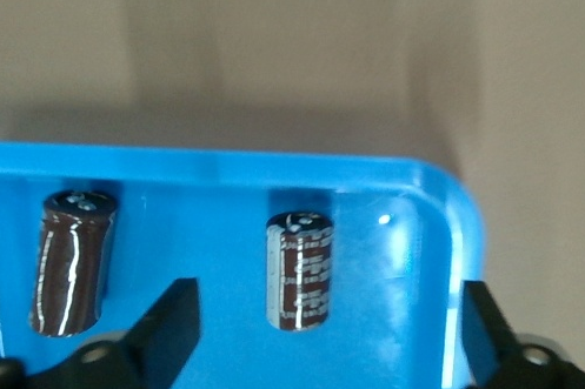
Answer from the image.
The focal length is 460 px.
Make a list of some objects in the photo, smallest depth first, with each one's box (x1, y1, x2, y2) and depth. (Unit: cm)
- brown cylindrical capacitor: [29, 190, 117, 337]; 19.6 cm
- brown cylindrical capacitor: [267, 213, 333, 331]; 20.0 cm

